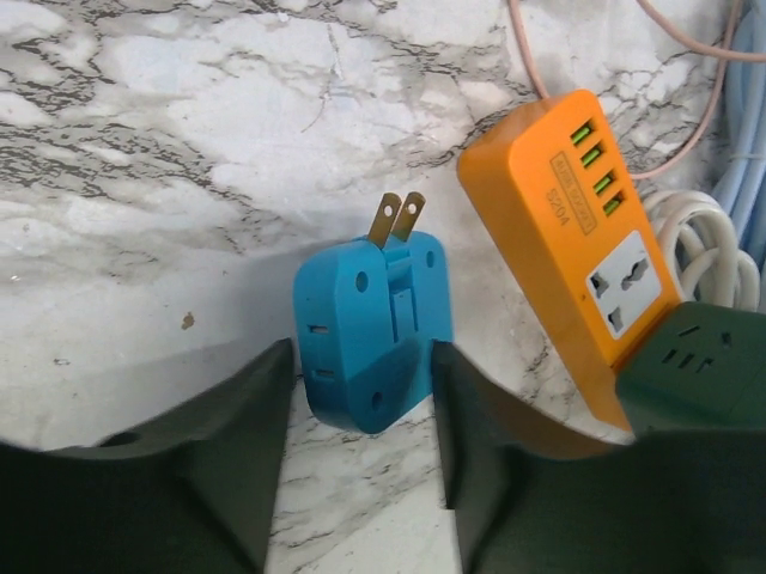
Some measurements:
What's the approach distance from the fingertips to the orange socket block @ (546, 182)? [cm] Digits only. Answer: 5.6
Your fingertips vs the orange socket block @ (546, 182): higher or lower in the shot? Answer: lower
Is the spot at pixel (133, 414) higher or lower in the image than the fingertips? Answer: lower
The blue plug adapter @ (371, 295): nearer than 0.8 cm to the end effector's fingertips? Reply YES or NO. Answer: NO
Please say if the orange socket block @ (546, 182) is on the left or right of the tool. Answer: right
